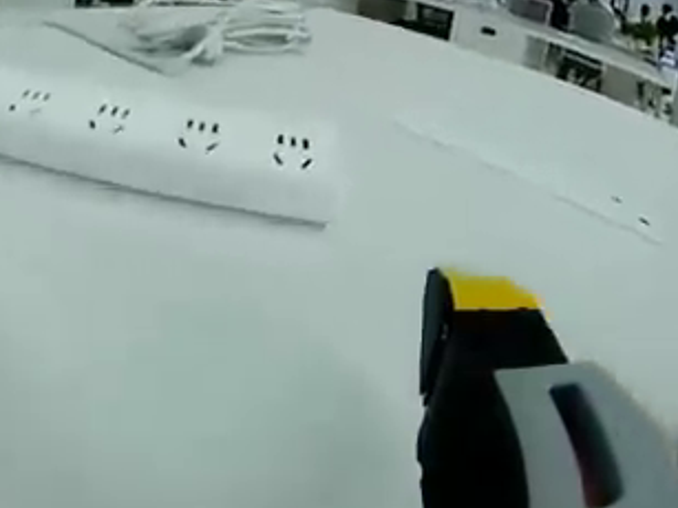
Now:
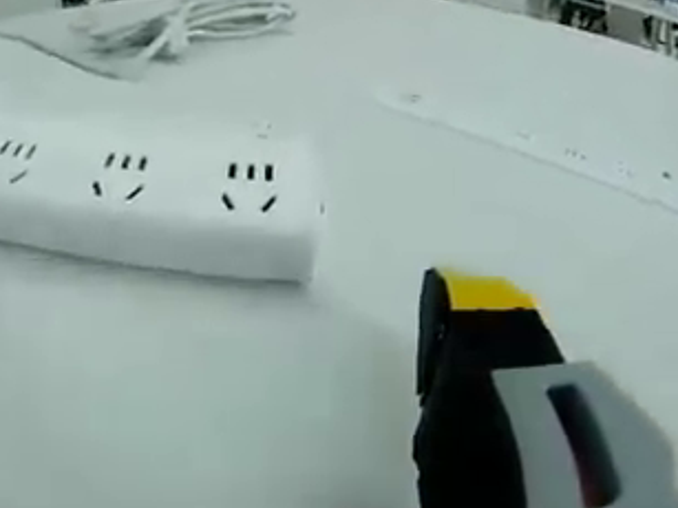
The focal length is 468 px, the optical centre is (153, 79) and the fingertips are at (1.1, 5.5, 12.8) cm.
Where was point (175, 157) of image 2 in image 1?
[238, 127]
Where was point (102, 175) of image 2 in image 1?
[185, 134]
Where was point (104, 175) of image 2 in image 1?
[187, 134]
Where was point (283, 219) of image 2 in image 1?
[317, 174]
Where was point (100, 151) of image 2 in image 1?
[181, 118]
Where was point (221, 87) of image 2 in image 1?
[252, 91]
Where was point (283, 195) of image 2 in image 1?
[317, 159]
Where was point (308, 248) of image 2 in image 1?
[331, 196]
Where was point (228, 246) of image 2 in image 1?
[272, 188]
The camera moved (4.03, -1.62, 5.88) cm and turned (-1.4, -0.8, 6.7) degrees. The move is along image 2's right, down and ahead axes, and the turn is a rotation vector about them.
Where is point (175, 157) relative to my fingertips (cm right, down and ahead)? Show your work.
Match in image 1: (238, 127)
Lens distortion: small
Corrected for the turn = (238, 127) rotated by (1.4, 0.8, -6.7) degrees = (249, 105)
Parallax in x = 249 - 175 = 74 px
Pixels from centre = 249 - 153 = 96 px
Depth = (focal length · move right - pixels from centre · move ahead) / parallax = (468 · 4.03 - 96 · 5.88) / 74 = (1886.04 - 564.48) / 74 = 1321.56 / 74 = 17.9 cm
Right of the camera = (x - centre x) · depth / focal length = (175 - 153) · 17.9 / 468 = 0.8 cm
Down from the camera = (y - centre y) · depth / focal length = (157 - 79) · 17.9 / 468 = 3.0 cm
Offset = (right, down, depth) - fingertips = (0.8, 3.0, 17.9) - (1.1, 5.5, 12.8) = (-0.3, -2.5, 5.1) cm
Would closing now pinch that exact spot? no
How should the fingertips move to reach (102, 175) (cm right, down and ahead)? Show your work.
Match in image 1: (185, 134)
Lens distortion: small
Corrected for the turn = (185, 134) rotated by (1.4, 0.8, -6.7) degrees = (197, 118)
Parallax in x = 197 - 102 = 95 px
Pixels from centre = 197 - 153 = 44 px
Depth = (focal length · move right - pixels from centre · move ahead) / parallax = (468 · 4.03 - 44 · 5.88) / 95 = (1886.04 - 258.72) / 95 = 1627.32 / 95 = 17.1 cm
Right of the camera = (x - centre x) · depth / focal length = (102 - 153) · 17.1 / 468 = -1.9 cm
Down from the camera = (y - centre y) · depth / focal length = (175 - 79) · 17.1 / 468 = 3.5 cm
Offset = (right, down, depth) - fingertips = (-1.9, 3.5, 17.1) - (1.1, 5.5, 12.8) = (-3.0, -2.0, 4.3) cm
Would closing now pinch that exact spot? no
